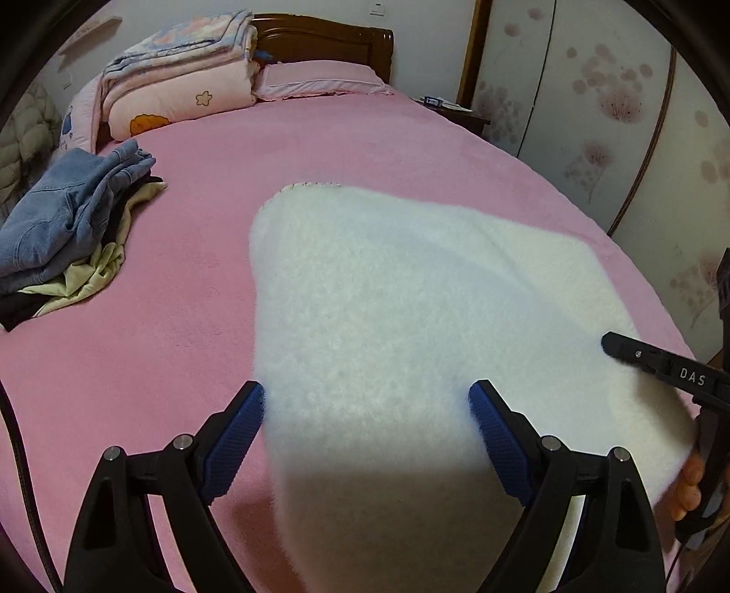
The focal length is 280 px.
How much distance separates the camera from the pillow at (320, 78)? 0.944 m, roughly.
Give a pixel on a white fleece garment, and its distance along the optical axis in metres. (411, 297), 0.143 m
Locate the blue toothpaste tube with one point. I can't find the blue toothpaste tube in this picture.
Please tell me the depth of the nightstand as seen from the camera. Around 1.203 m.
